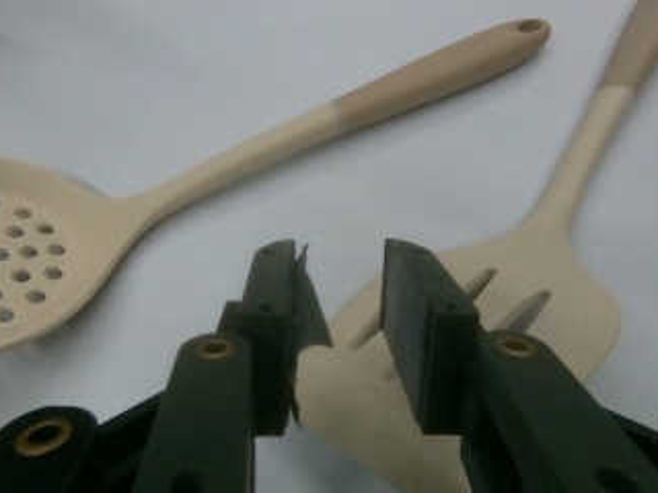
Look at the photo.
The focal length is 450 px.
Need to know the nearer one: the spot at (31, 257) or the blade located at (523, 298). the blade located at (523, 298)
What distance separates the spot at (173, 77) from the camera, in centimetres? 25.5 centimetres
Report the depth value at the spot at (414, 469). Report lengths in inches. 3.5 inches
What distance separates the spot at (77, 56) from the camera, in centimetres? 27.3 centimetres
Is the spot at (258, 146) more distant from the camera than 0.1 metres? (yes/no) yes
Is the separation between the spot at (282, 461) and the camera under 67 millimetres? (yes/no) no
